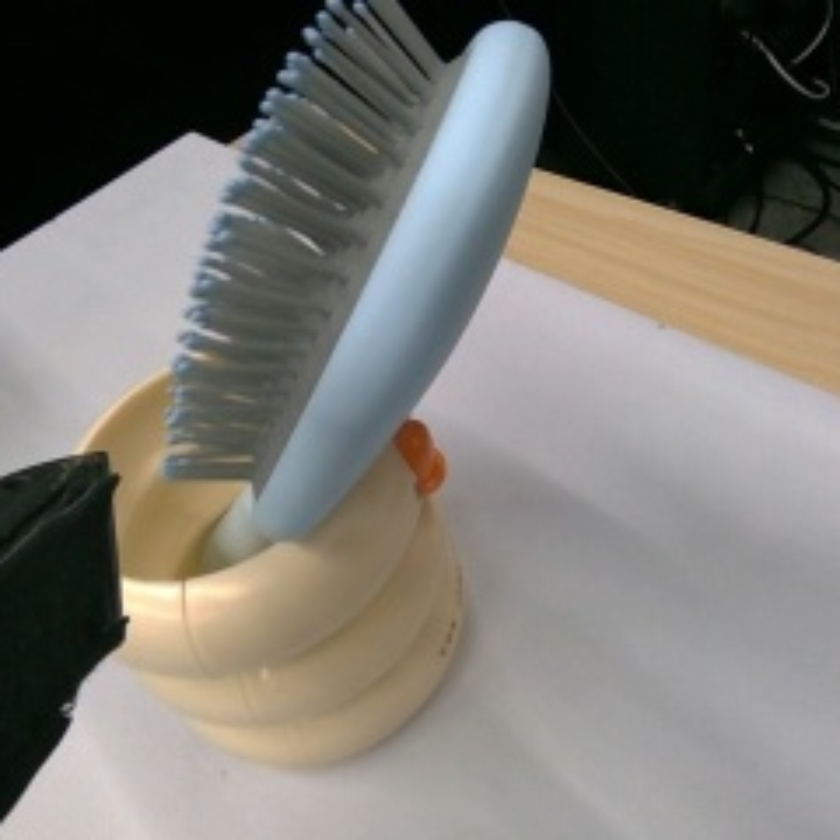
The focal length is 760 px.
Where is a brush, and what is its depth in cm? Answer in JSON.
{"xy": [372, 194], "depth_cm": 12.2}
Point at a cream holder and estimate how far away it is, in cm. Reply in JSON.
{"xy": [292, 645], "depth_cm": 17.9}
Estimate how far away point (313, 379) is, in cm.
12.5
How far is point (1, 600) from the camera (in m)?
0.065
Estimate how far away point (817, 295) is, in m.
0.347
